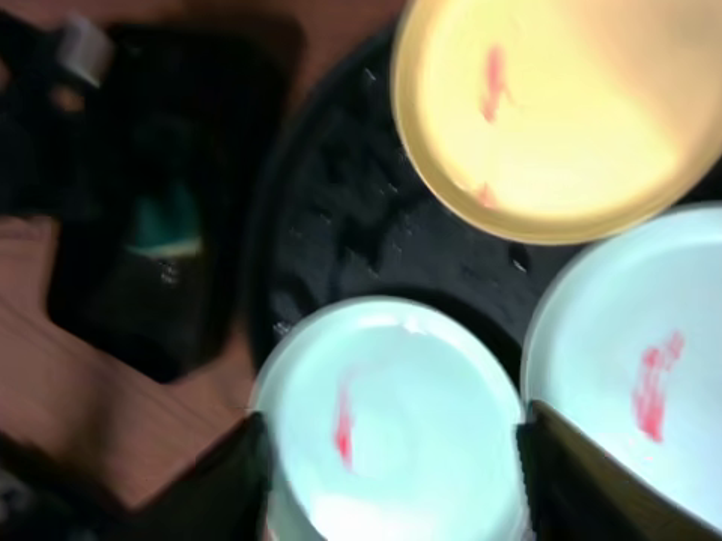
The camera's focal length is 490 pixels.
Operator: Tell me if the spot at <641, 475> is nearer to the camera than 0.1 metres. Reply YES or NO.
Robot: NO
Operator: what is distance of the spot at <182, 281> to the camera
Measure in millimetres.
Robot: 420
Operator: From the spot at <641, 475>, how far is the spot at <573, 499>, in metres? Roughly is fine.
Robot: 0.25
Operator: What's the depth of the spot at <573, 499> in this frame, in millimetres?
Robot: 61
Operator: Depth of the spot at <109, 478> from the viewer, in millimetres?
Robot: 471
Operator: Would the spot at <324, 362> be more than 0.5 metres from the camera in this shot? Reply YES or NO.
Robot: NO
